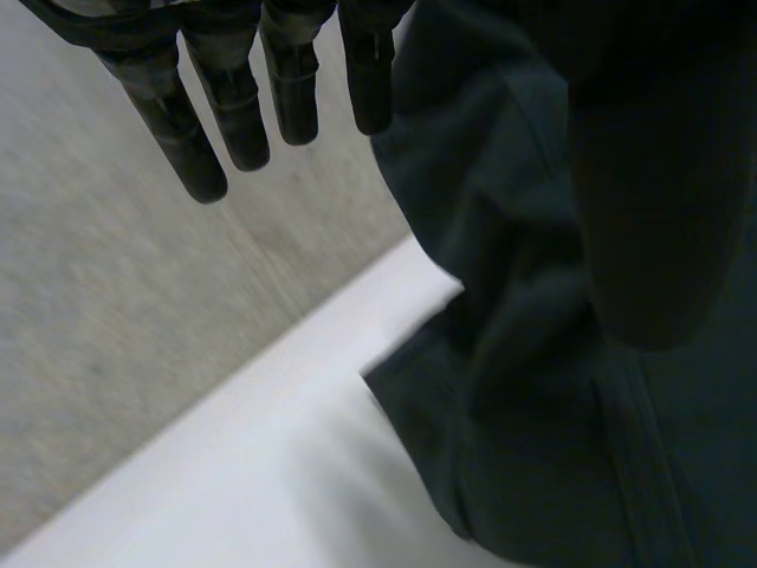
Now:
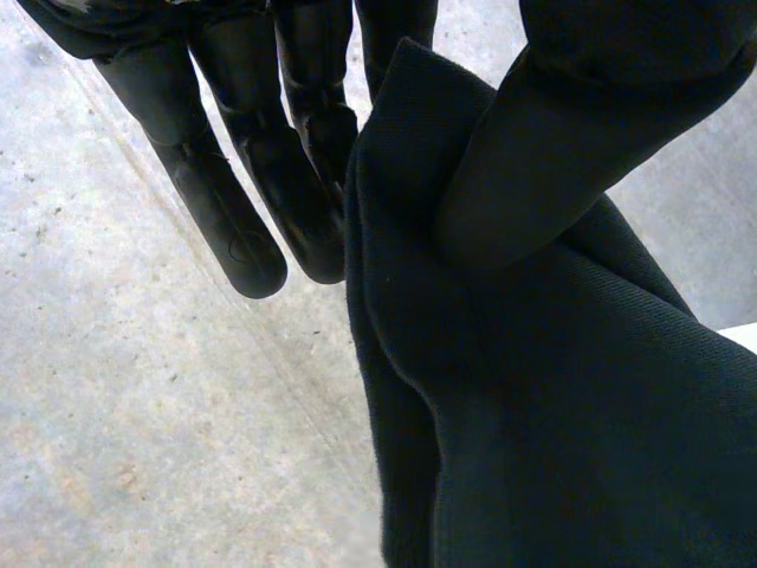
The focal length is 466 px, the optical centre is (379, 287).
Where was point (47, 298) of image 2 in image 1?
out of view
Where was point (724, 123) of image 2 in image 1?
out of view
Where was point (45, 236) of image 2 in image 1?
out of view
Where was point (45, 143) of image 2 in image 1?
out of view
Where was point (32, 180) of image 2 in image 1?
out of view
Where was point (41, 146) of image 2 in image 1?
out of view
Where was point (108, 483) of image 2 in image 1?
out of view
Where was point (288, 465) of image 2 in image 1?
[90, 148]
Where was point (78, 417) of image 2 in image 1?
out of view
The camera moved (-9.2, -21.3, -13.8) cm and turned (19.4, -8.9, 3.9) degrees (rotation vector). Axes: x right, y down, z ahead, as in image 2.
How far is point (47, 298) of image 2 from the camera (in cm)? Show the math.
In image 1: out of view, so can't triangulate
Estimated depth ≈ 63.9 cm
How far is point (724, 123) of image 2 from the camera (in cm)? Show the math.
In image 1: out of view, so can't triangulate
Estimated depth ≈ 126.4 cm
